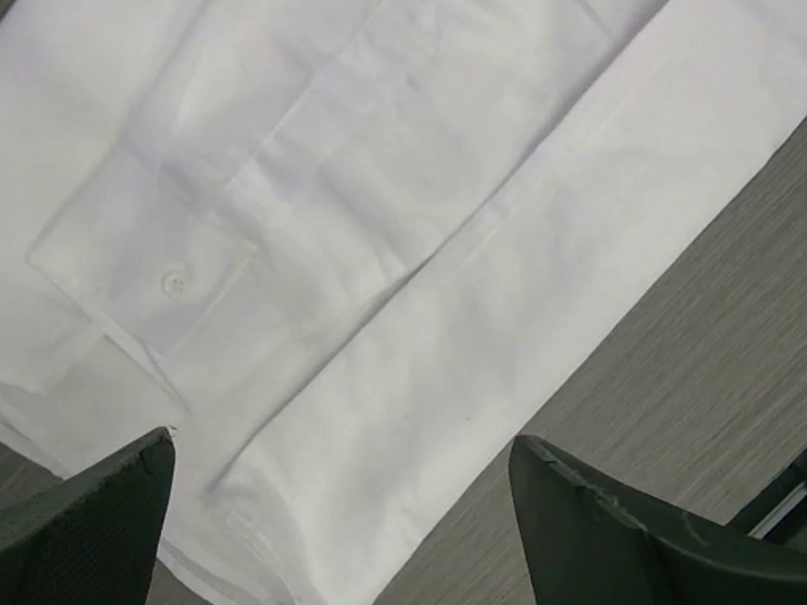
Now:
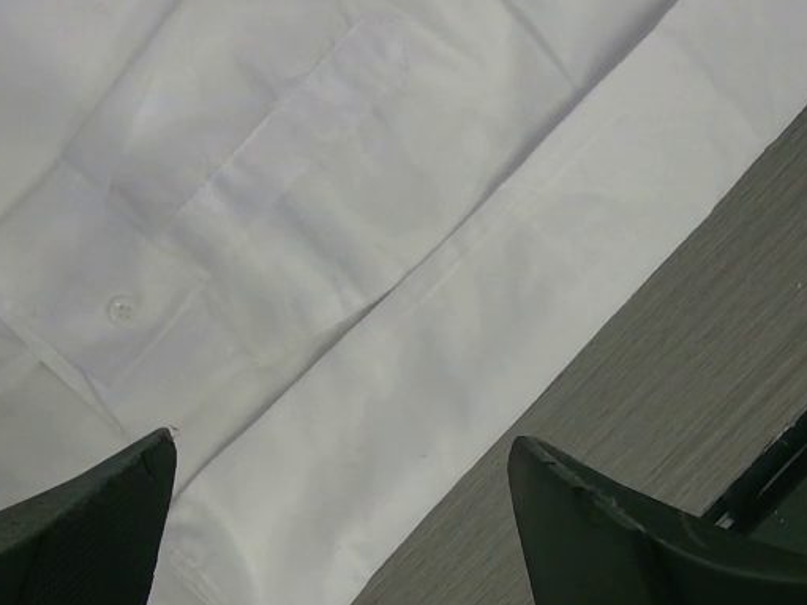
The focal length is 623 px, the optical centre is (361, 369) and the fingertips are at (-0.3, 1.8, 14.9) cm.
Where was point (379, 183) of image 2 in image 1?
[416, 151]
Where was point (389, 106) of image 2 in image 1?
[423, 74]
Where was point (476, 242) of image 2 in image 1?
[515, 204]
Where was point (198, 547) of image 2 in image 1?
[252, 508]
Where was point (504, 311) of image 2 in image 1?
[546, 273]
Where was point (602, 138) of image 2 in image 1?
[644, 90]
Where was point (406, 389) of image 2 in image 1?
[450, 354]
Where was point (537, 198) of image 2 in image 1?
[577, 156]
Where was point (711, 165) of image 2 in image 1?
[765, 109]
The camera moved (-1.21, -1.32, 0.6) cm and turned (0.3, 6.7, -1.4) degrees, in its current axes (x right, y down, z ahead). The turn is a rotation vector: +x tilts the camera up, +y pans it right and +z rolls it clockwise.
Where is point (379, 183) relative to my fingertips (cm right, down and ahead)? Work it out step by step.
Match in image 1: (416, 151)
Lens distortion: small
Without the rotation = (416, 151) rotated by (-0.3, -6.7, 1.4) degrees = (348, 156)
Disparity in x = 348 - 379 = -31 px
Pixels from centre = 348 - 361 = -13 px
Depth = (focal length * move right - pixels from centre * move ahead) / disparity = (623 * (-1.21) - (-13) * 0.6) / (-31) = (-753.83 - (-7.8)) / (-31) = -746.03 / (-31) = 24.1 cm
Right of the camera = (x - centre x) * depth / focal length = (379 - 361) * 24.1 / 623 = 0.7 cm
Down from the camera = (y - centre y) * depth / focal length = (183 - 369) * 24.1 / 623 = -7.2 cm
From the fingertips = (right, down, depth) - fingertips = (0.7, -7.2, 24.1) - (-0.3, 1.8, 14.9) = (1.0, -9.0, 9.2) cm
Between the fingers? no
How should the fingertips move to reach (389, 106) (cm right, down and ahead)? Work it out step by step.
Match in image 1: (423, 74)
Lens distortion: small
Without the rotation = (423, 74) rotated by (-0.3, -6.7, 1.4) degrees = (357, 80)
Disparity in x = 357 - 389 = -32 px
Pixels from centre = 357 - 361 = -4 px
Depth = (focal length * move right - pixels from centre * move ahead) / disparity = (623 * (-1.21) - (-4) * 0.6) / (-32) = (-753.83 - (-2.4)) / (-32) = -751.43 / (-32) = 23.5 cm
Right of the camera = (x - centre x) * depth / focal length = (389 - 361) * 23.5 / 623 = 1.1 cm
Down from the camera = (y - centre y) * depth / focal length = (106 - 369) * 23.5 / 623 = -9.9 cm
From the fingertips = (right, down, depth) - fingertips = (1.1, -9.9, 23.5) - (-0.3, 1.8, 14.9) = (1.4, -11.7, 8.6) cm
Between the fingers? no
